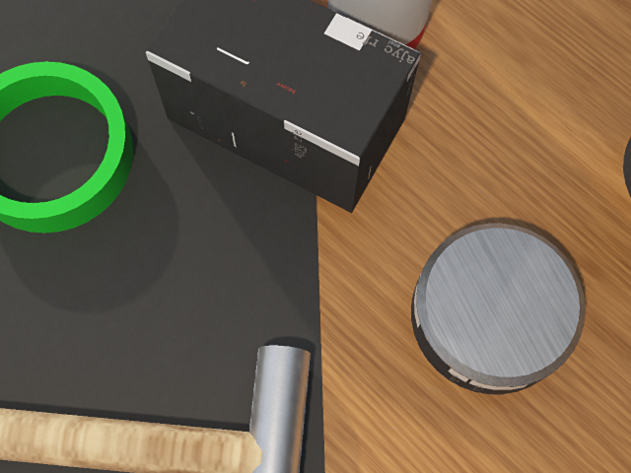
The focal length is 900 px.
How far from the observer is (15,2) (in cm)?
54.4

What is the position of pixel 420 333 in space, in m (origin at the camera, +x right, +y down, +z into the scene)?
(0.054, 0.050, 0.461)

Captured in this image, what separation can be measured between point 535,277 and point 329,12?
169mm

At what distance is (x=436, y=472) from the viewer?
0.461m

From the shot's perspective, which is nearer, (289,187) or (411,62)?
(411,62)

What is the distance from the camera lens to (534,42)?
21.22 inches

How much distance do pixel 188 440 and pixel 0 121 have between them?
0.220 meters

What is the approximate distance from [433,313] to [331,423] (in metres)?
0.079

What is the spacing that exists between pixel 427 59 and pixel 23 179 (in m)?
0.244

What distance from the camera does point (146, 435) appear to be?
1.447 ft

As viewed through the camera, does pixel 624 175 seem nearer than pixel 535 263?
No

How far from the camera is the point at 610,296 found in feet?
1.611

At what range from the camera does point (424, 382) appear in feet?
1.559

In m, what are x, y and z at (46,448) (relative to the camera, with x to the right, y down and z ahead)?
(-0.131, 0.104, 0.439)

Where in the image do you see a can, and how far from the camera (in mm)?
[497,308], 452 mm

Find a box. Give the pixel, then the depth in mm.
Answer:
(286, 89), 441 mm

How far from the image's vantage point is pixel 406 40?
20.36 inches

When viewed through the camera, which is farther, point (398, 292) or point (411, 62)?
point (398, 292)

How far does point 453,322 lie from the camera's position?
449 millimetres
